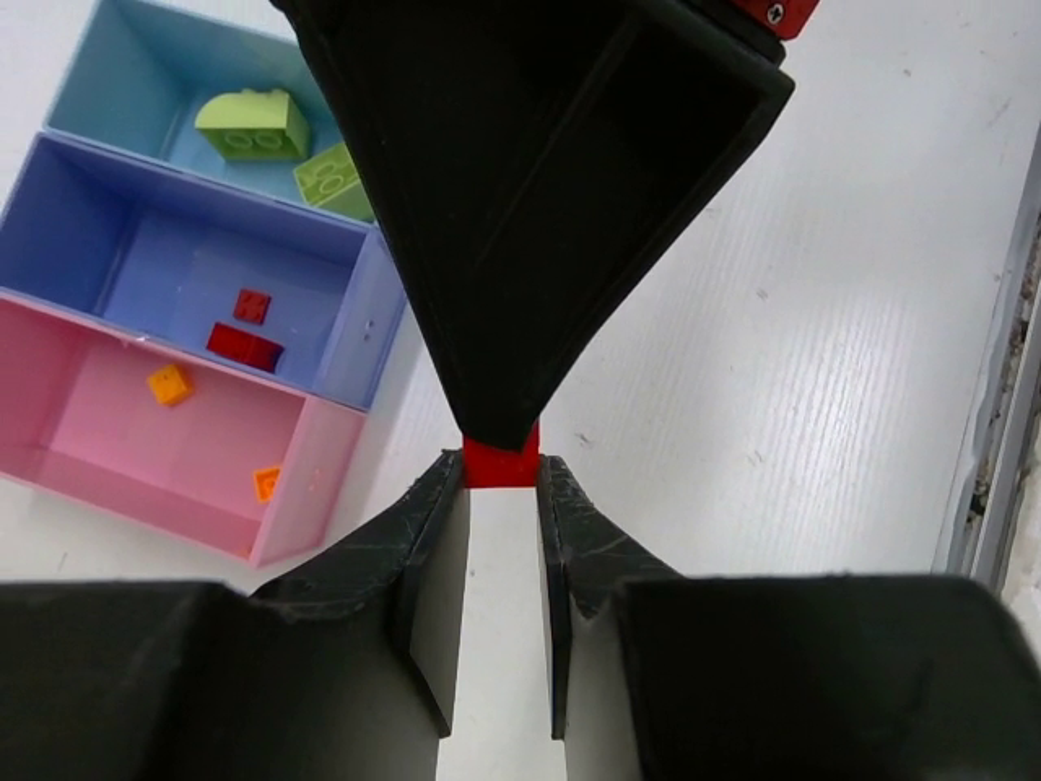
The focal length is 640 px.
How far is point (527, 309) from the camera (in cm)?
10.9
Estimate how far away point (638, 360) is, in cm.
33.0
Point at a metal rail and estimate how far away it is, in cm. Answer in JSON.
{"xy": [996, 409], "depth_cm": 31.7}
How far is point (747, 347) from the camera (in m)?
0.33
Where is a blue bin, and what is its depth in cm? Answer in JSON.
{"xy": [165, 262], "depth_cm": 34.5}
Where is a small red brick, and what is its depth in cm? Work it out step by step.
Location: (501, 464)
Edge pixels: (464, 457), (539, 454)
Size in the image = sqrt((539 - 464)^2 + (457 - 454)^2) = 75 px
Actual size: about 1.6 cm
Distance from the camera = focal length * actual size / size in the image = 640 * 1.6 / 75 = 13.7 cm
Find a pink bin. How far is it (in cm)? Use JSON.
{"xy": [98, 430], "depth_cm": 33.5}
